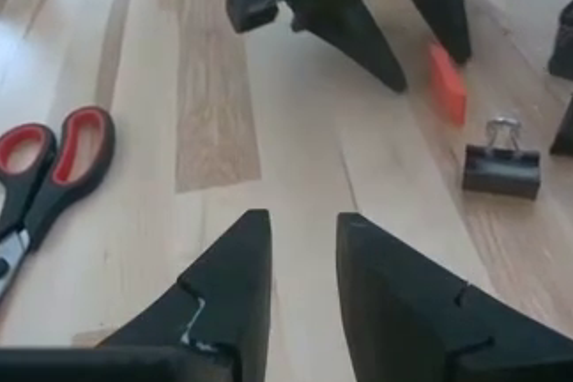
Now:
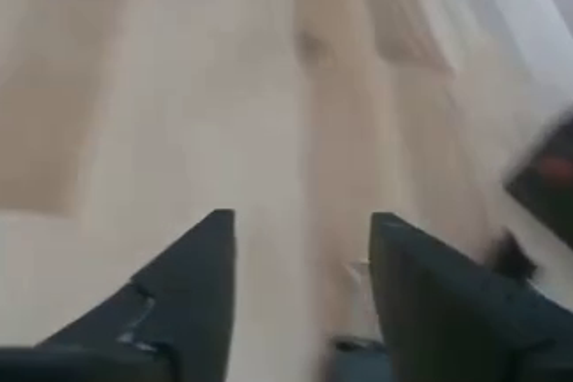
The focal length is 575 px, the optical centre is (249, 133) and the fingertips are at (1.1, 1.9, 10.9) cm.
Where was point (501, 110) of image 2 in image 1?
[542, 19]
